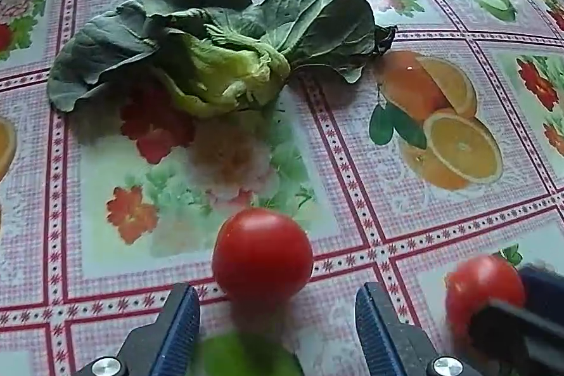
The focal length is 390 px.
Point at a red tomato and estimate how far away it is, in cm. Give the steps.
Pixel: (262, 260)
Opposite edges: (213, 254), (312, 256)
Span in pixels = sqrt((312 - 213)^2 + (256 - 254)^2) = 99 px
Actual span: about 3.1 cm
Depth = focal length * actual span / span in pixels = 390 * 3.1 / 99 = 12.2 cm
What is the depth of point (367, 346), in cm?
10.6
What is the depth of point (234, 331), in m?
0.126
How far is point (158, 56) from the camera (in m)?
0.165
